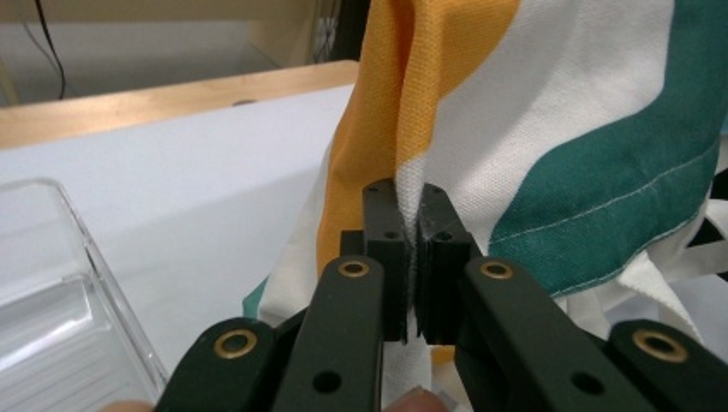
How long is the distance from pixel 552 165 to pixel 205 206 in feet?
0.823

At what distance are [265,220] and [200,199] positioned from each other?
5.5cm

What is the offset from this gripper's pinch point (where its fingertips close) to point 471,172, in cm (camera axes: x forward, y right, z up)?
(3.2, 3.1, 1.5)

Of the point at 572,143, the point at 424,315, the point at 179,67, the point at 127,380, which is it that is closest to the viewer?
the point at 424,315

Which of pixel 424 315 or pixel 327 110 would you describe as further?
pixel 327 110

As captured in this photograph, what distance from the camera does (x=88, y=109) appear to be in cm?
37.8

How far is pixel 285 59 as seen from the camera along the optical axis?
1.974m

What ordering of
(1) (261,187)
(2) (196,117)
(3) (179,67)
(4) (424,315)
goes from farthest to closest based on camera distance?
(3) (179,67) > (2) (196,117) > (1) (261,187) > (4) (424,315)

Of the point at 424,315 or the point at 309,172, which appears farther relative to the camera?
the point at 309,172

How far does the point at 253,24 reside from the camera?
2057mm

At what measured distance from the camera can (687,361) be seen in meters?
0.053

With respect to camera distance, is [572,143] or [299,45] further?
[299,45]

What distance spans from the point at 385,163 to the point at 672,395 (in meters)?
0.087

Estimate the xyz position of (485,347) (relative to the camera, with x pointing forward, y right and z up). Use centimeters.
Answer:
(7.0, 2.3, -2.7)

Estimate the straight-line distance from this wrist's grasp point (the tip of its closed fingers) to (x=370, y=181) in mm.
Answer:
18

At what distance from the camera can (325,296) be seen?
0.217 ft

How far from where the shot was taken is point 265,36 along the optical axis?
6.608 feet

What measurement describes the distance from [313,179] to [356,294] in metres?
0.291

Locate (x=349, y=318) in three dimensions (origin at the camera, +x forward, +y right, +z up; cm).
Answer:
(6.1, -0.2, -1.8)

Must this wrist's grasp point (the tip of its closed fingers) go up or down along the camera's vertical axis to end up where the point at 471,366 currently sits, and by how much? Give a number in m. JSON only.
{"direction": "down", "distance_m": 0.031}

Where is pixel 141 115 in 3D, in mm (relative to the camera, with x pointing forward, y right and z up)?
(389, -234, 95)

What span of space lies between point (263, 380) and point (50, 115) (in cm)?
43.0

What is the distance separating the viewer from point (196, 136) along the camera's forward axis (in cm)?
35.8

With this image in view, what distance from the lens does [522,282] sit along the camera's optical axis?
0.069 m

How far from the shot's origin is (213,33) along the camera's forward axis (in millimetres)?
2087

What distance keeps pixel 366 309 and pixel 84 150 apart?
350mm

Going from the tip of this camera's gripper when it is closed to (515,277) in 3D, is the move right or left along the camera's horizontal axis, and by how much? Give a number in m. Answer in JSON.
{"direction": "right", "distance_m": 0.019}
